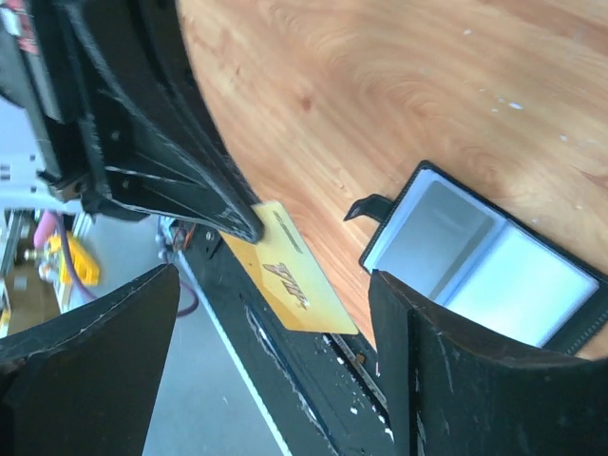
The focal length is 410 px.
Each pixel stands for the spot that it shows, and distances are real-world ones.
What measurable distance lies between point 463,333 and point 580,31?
262 millimetres

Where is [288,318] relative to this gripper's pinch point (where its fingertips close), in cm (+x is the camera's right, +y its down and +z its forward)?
(0.3, 3.4, 8.3)

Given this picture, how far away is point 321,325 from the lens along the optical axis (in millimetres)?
221

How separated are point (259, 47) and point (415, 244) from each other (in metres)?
0.301

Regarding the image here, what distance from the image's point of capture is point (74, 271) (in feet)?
2.465

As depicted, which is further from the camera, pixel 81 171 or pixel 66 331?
pixel 81 171

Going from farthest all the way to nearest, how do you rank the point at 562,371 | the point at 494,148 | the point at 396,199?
the point at 396,199 → the point at 494,148 → the point at 562,371

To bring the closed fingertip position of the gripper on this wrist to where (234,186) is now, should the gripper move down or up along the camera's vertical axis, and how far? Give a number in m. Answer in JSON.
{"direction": "up", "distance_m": 0.036}

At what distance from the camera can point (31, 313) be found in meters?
2.802

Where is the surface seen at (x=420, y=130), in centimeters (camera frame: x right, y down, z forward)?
(9.2, -7.7, 32.6)

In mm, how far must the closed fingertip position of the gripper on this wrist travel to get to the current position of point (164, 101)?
87

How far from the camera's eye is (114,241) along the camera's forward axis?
721 millimetres

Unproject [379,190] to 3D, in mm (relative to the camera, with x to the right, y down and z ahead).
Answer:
(64, -32, 350)

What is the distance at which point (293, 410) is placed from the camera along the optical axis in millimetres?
405

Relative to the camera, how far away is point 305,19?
417 millimetres

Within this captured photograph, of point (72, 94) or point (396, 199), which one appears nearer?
point (72, 94)

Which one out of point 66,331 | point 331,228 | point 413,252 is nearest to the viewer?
point 66,331

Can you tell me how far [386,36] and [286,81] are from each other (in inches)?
4.81

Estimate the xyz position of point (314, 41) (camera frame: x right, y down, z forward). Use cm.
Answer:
(1.1, -18.7, 40.6)

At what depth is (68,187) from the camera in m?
0.186

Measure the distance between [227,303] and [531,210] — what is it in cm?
33.5

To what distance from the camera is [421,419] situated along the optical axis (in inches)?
3.59

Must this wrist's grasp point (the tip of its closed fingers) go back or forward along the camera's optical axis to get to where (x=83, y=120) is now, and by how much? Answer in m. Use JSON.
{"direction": "forward", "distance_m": 0.020}

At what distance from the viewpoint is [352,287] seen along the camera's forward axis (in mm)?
366

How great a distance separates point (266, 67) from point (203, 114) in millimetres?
301

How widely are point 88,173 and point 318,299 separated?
5.11 inches

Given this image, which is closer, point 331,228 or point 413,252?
point 413,252
